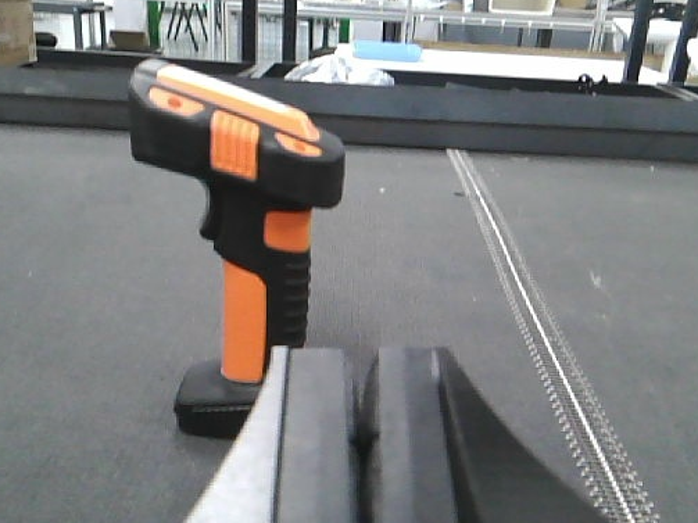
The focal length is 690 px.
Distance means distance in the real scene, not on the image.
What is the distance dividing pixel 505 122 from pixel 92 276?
593 mm

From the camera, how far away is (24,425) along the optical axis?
36.9 centimetres

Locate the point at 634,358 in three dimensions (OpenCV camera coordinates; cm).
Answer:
(18.9, 6.4, 46.3)

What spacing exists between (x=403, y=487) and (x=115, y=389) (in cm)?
34.9

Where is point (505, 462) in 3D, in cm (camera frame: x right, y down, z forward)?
(1.9, 2.5, 8.7)

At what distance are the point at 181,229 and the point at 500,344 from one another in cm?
31.0

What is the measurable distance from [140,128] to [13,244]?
35.7 centimetres

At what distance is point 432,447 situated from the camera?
91 millimetres

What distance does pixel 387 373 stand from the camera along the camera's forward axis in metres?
0.103

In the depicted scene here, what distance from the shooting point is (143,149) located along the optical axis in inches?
11.51

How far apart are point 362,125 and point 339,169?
63.3 cm

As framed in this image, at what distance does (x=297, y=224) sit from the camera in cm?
32.6

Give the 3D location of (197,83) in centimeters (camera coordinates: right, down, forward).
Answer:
(-6.8, -8.0, 30.6)

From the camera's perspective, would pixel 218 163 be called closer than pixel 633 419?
Yes

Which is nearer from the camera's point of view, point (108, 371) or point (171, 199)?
point (108, 371)

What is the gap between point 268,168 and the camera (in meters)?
0.298

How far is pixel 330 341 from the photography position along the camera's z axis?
460 mm

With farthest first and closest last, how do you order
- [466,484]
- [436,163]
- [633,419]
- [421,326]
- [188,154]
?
[436,163] > [421,326] > [633,419] > [188,154] > [466,484]

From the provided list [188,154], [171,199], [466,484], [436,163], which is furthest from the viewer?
[436,163]

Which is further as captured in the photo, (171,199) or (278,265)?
(171,199)

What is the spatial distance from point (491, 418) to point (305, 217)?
0.237 metres

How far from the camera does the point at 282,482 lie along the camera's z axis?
0.086m

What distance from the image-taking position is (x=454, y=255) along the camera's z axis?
2.001 feet
